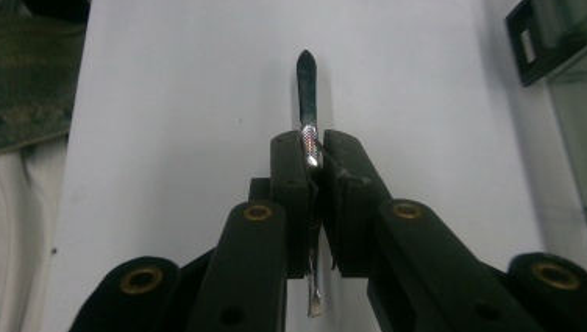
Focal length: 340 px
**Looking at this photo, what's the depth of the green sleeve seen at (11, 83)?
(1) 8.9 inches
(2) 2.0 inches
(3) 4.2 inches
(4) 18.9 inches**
1

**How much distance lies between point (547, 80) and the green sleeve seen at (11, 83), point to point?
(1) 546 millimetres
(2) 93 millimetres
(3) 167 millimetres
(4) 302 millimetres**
4

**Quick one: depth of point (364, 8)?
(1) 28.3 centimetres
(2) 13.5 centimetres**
2

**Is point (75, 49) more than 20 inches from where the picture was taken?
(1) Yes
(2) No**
2

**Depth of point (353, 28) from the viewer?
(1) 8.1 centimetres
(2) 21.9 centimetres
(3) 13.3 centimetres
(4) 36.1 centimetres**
3

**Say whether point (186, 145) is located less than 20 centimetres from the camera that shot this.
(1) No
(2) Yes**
2

